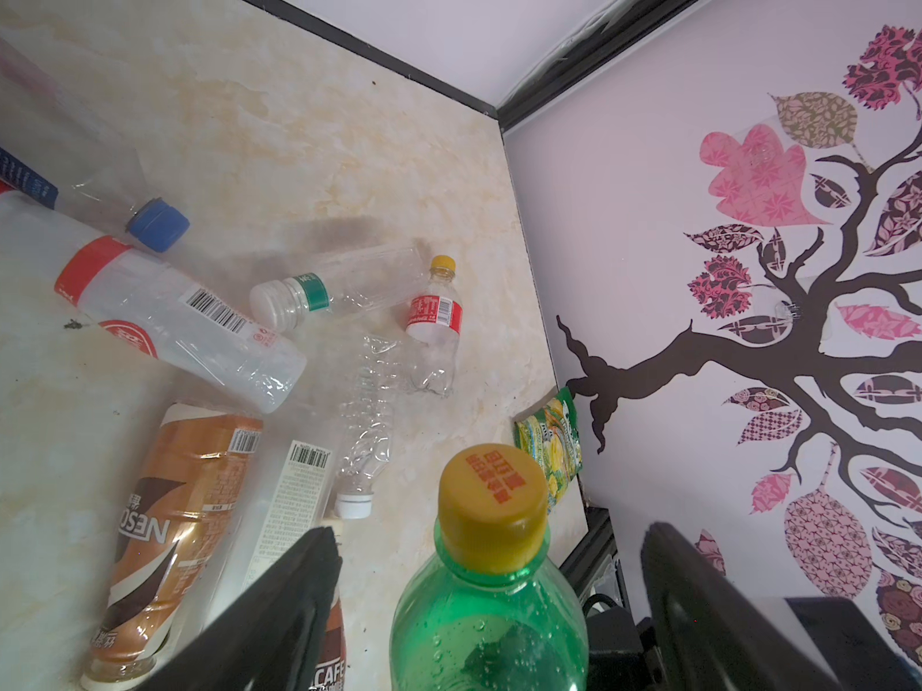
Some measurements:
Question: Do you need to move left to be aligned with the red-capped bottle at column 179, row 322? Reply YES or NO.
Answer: YES

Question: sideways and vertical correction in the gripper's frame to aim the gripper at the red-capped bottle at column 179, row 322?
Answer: left: 197 millimetres, down: 21 millimetres

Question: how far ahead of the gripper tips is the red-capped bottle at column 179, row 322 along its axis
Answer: 167 millimetres

